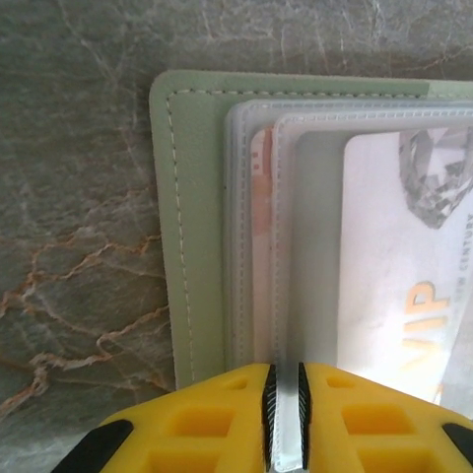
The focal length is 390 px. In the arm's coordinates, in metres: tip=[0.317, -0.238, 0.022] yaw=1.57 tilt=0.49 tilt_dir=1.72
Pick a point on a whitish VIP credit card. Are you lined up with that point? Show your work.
Whitish VIP credit card: pixel (434, 246)
Going straight down, the gripper lands at: (285, 379)
Gap right in the image ≈ 0.036 m
Gap up in the image ≈ 0.031 m
Image right, in the arm's axes = (cos(yaw), sin(yaw)) = (cos(1.57), sin(1.57)) = (0.001, 1.000)
Image up, in the arm's axes = (-sin(yaw), cos(yaw)) = (-1.000, 0.001)
Move = gap right × image right + gap up × image up = 0.036 × (0.001, 1.000) + 0.031 × (-1.000, 0.001) = (-0.031, 0.036) m
Goal = tip + move = (0.317, -0.238) + (-0.031, 0.036) = (0.286, -0.202) m
Distance to move = √((-0.031)² + 0.036²) = 0.048 m
Lined up (within 0.02 m)? 0.048 ≥ 0.02, so no
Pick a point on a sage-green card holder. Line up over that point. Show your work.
Sage-green card holder: pixel (182, 227)
Going straight down, the gripper lands at: (285, 379)
Gap right in the image ≈ -0.018 m
Gap up in the image ≈ 0.041 m
Image right, in the arm's axes = (cos(yaw), sin(yaw)) = (cos(1.57), sin(1.57)) = (0.001, 1.000)
Image up, in the arm's axes = (-sin(yaw), cos(yaw)) = (-1.000, 0.001)
Move = gap right × image right + gap up × image up = -0.018 × (0.001, 1.000) + 0.041 × (-1.000, 0.001) = (-0.041, -0.018) m
Goal = tip + move = (0.317, -0.238) + (-0.041, -0.018) = (0.276, -0.256) m
Distance to move = √((-0.041)² + (-0.018)²) = 0.045 m
Already lined up (within 0.02 m)? 0.045 ≥ 0.02, so no
